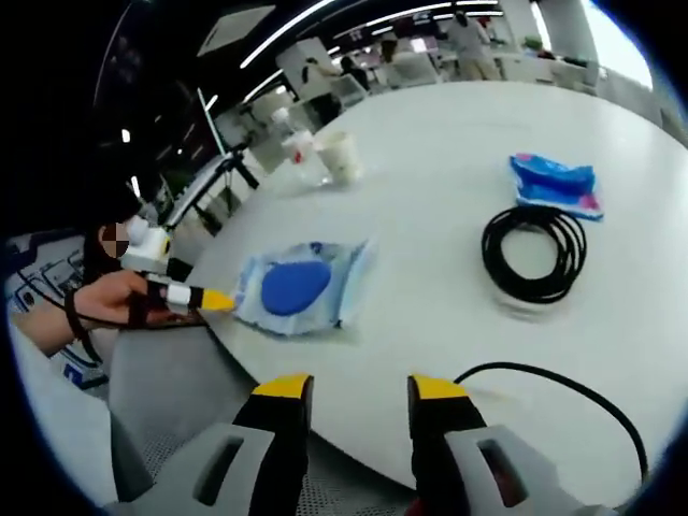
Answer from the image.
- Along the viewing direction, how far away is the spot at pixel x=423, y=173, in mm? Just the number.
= 316
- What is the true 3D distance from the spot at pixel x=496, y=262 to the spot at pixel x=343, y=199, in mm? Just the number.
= 258
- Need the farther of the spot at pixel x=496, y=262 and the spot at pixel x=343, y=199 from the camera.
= spot at pixel x=343, y=199
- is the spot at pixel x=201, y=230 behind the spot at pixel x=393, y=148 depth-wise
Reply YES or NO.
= YES
